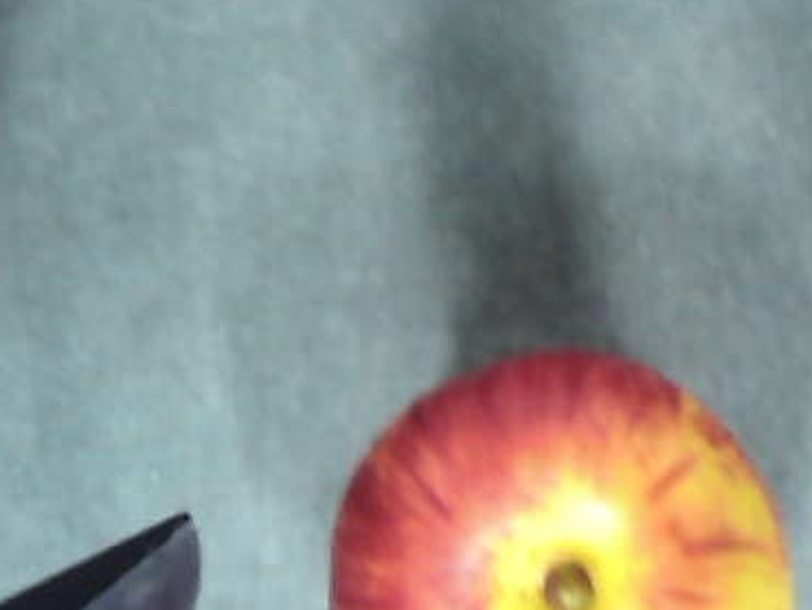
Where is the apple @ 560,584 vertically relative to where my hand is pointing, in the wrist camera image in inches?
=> down 0.5 inches
